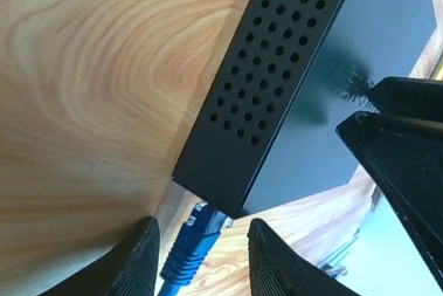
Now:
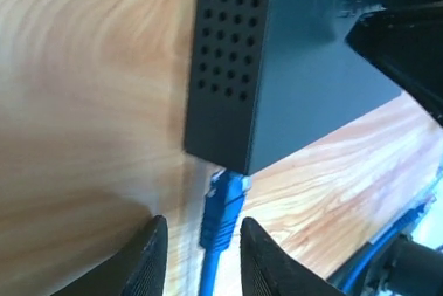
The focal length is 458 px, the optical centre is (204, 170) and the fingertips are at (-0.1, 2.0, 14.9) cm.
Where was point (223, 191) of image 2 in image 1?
[203, 222]
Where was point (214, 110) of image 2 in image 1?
[220, 145]
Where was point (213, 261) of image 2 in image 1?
[171, 294]
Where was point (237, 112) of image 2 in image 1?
[245, 154]
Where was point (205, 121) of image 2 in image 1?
[210, 152]
